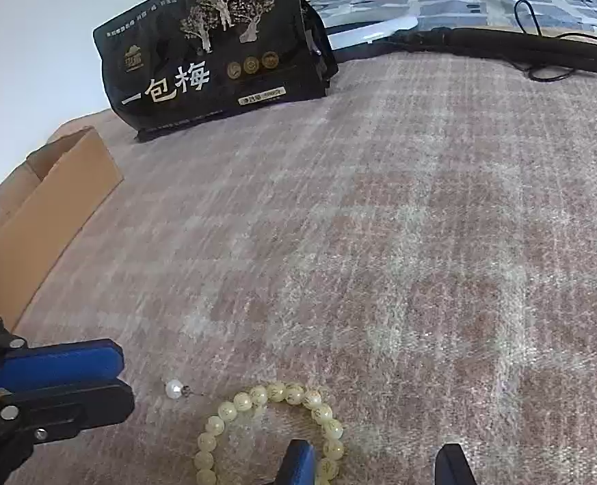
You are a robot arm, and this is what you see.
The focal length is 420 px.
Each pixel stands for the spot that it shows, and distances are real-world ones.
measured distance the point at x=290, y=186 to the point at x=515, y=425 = 19.3 cm
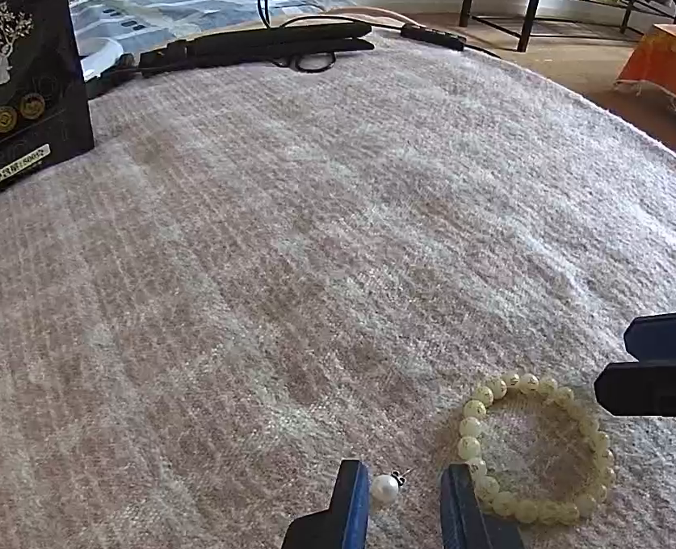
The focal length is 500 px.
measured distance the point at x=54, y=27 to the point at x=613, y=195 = 37.0 cm
